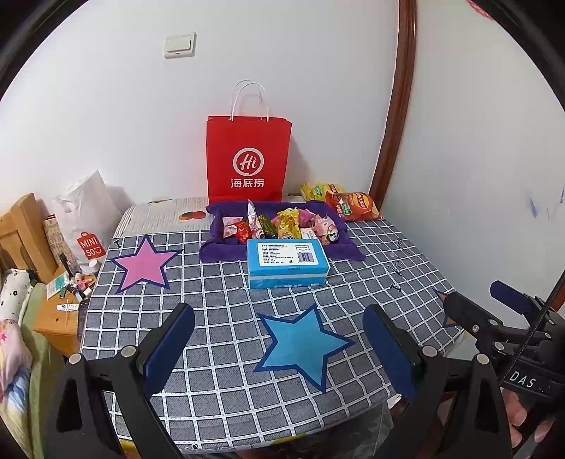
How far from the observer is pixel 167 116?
0.502 metres

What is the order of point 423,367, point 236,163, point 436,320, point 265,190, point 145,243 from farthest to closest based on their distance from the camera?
point 265,190 > point 236,163 > point 145,243 > point 436,320 > point 423,367

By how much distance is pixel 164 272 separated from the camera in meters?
0.420

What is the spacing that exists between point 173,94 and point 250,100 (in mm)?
237

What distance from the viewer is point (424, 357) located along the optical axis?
0.063 metres

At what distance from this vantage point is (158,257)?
0.450 m

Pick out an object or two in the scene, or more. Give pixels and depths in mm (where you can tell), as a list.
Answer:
- purple cloth tray (217, 247): 453 mm
- wooden side table (60, 318)
- red paper bag (249, 162): 559 mm
- blue box (288, 263): 407 mm
- checked tablecloth (219, 318): 357 mm

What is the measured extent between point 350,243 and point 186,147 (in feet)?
1.826

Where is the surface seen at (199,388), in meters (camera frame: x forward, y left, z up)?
(0.247, 0.114, -0.206)

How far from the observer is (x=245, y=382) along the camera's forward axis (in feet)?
0.880

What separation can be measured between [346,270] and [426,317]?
22.7 cm

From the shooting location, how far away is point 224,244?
0.471 m

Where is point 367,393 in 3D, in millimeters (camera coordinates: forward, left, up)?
(261, -139, -233)

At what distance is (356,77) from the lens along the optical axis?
568mm

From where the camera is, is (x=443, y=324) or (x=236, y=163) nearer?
(x=443, y=324)

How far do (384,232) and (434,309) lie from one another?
1.031 ft

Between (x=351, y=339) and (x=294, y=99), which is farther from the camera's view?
(x=294, y=99)

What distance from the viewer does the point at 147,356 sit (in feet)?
0.214
